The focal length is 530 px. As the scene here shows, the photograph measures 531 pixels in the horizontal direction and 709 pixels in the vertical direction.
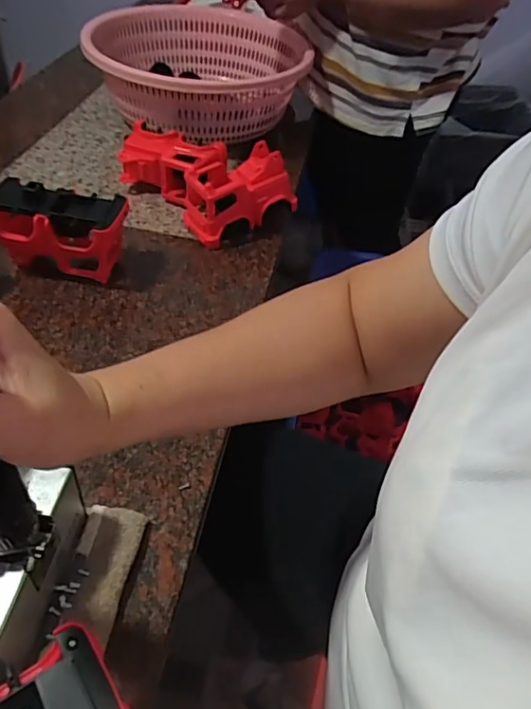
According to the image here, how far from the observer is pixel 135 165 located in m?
0.779

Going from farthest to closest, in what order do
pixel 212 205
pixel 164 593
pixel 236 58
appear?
pixel 236 58
pixel 212 205
pixel 164 593

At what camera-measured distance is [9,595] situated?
0.321m

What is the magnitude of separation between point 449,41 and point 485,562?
908mm

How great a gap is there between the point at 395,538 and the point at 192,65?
112.3 cm

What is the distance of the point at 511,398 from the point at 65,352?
1.578ft

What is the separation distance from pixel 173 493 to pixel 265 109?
691 millimetres

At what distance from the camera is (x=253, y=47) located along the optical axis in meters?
1.066

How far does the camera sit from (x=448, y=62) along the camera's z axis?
2.955 feet

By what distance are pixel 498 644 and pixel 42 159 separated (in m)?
0.904

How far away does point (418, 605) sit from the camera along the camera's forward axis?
20.1cm

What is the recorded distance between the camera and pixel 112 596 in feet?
1.285

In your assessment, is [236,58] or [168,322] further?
[236,58]

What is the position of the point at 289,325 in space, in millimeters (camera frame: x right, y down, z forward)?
(15, -19, 340)

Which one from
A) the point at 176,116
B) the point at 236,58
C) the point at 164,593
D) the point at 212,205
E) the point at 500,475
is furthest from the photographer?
the point at 236,58

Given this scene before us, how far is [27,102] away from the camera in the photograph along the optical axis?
3.243 ft

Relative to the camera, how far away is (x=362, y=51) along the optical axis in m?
0.879

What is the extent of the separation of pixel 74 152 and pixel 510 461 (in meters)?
0.884

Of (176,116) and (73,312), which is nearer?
(73,312)

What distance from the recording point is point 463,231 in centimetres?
27.0

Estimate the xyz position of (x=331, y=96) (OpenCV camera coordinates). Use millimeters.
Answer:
(121, -474, 977)

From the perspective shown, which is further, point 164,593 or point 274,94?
point 274,94

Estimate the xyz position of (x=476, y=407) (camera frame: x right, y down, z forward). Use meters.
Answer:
(0.083, 0.021, 0.211)
